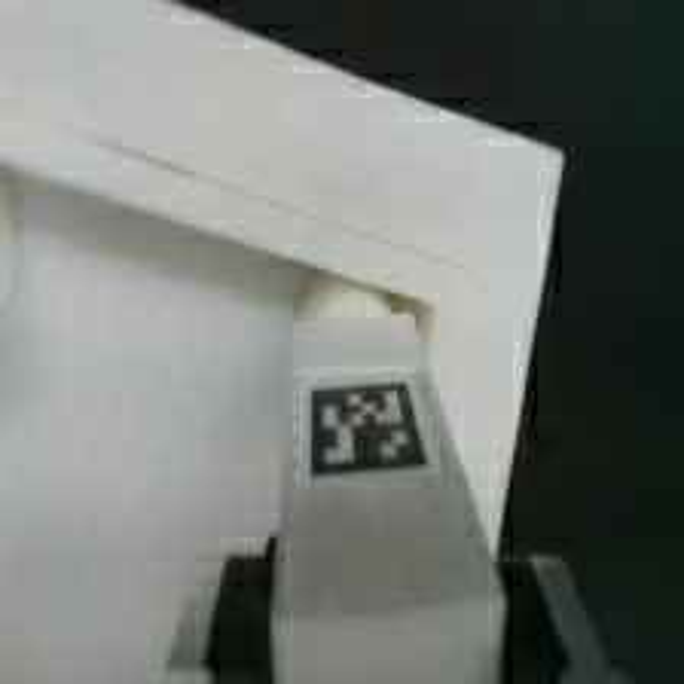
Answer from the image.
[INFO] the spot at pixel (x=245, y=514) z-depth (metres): 0.16
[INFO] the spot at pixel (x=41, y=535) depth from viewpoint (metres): 0.16
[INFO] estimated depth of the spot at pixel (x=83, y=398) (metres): 0.15
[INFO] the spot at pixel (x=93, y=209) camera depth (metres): 0.14
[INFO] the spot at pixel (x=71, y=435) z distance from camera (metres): 0.15
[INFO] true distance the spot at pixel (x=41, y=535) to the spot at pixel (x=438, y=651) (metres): 0.15
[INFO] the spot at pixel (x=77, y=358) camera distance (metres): 0.15
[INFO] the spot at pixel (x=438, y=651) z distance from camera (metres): 0.06
